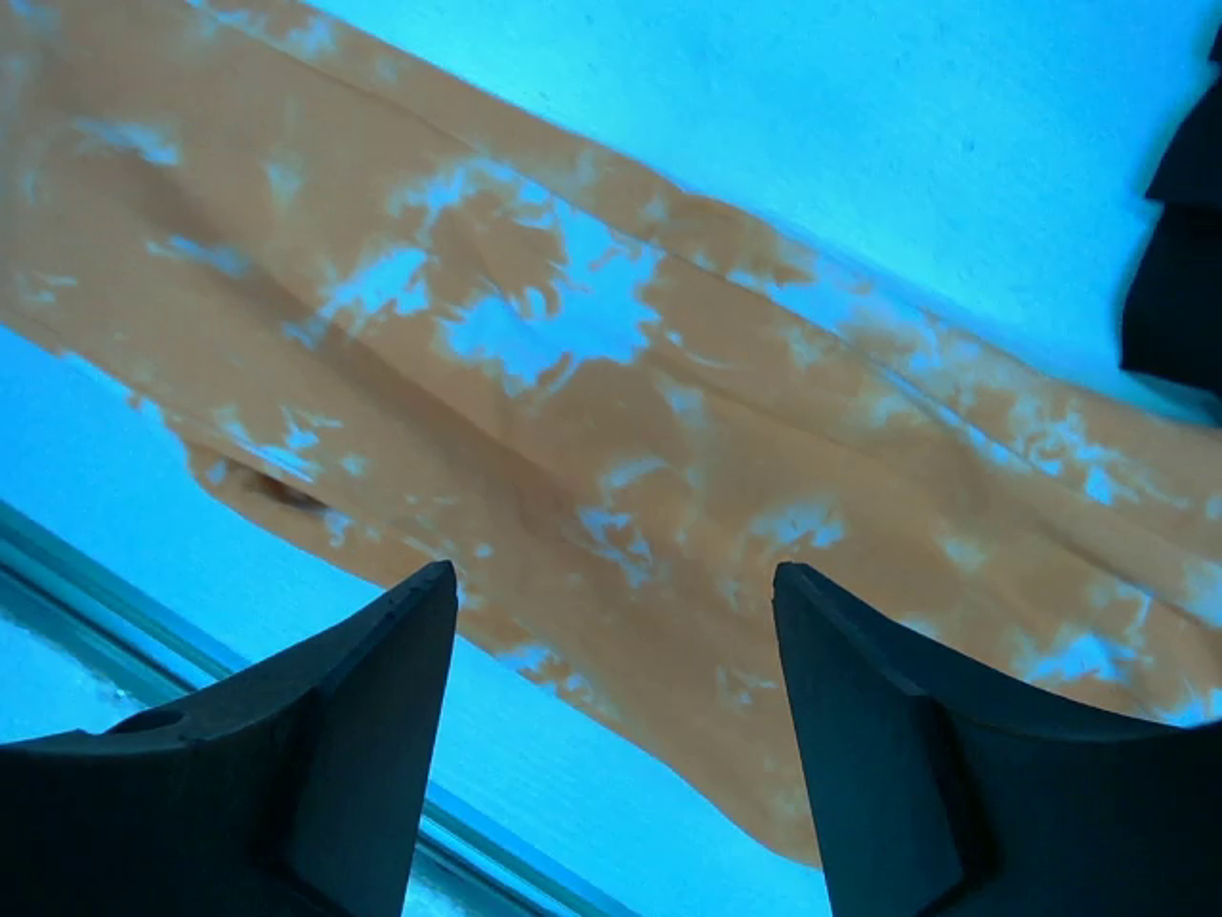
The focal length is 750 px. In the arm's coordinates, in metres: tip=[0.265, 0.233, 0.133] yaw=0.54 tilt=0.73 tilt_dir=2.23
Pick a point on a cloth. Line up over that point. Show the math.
Cloth: pixel (631, 440)
Where the gripper would land: (652, 483)
Gap right in the picture ≈ -0.007 m
Gap up in the picture ≈ 0.016 m
Picture right, in the arm's axes = (cos(yaw), sin(yaw)) = (cos(0.54), sin(0.54)) = (0.858, 0.514)
Picture up, in the arm's axes = (-sin(yaw), cos(yaw)) = (-0.514, 0.858)
Move = gap right × picture right + gap up × picture up = -0.007 × (0.858, 0.514) + 0.016 × (-0.514, 0.858) = (-0.014, 0.010) m
Goal = tip + move = (0.265, 0.233) + (-0.014, 0.010) = (0.251, 0.243) m
Length of the move = √((-0.014)² + 0.010²) = 0.017 m
Lined up before moving (within 0.02 m)? 0.017 < 0.02, so yes
